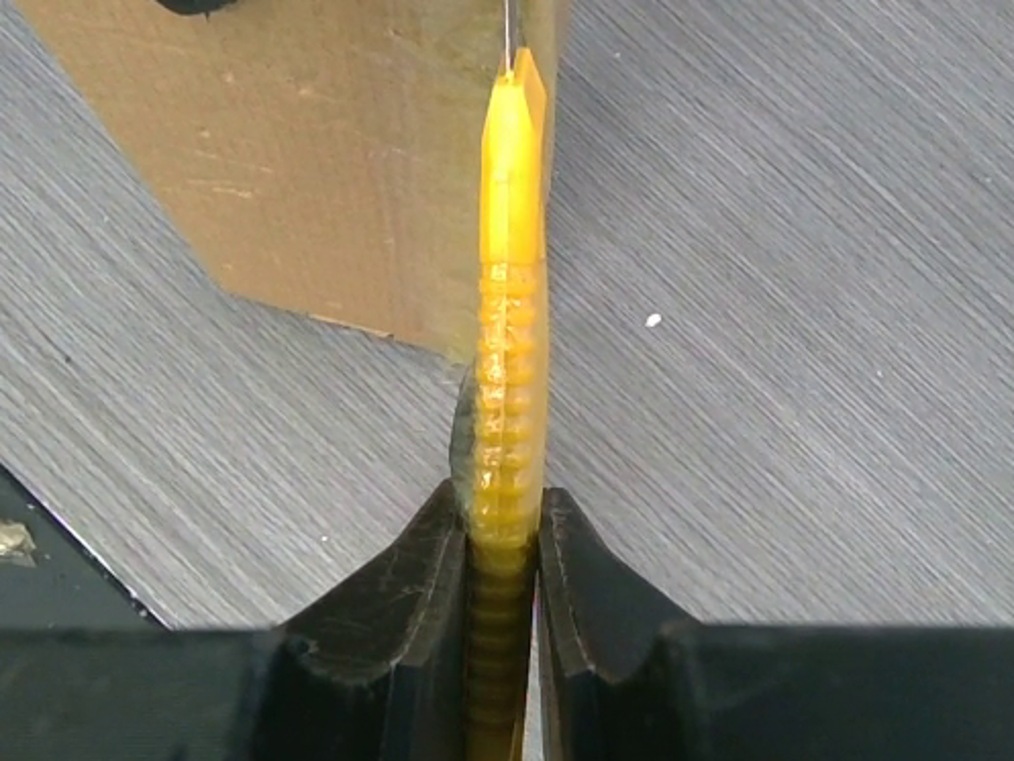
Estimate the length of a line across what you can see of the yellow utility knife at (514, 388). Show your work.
Actual span ~ 1.0 cm
Edge pixels: (472, 385), (547, 391)
Span in the image = sqrt((547 - 472)**2 + (391 - 385)**2) = 75 px
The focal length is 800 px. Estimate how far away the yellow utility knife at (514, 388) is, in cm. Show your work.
Depth = focal length * actual span / span in the image = 800 * 1.0 / 75 = 10.7 cm
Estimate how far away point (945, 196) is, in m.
0.284
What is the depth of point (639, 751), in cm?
4.7
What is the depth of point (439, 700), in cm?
8.5
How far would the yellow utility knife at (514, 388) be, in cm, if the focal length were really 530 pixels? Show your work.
Depth = focal length * actual span / span in the image = 530 * 1.0 / 75 = 7.1 cm
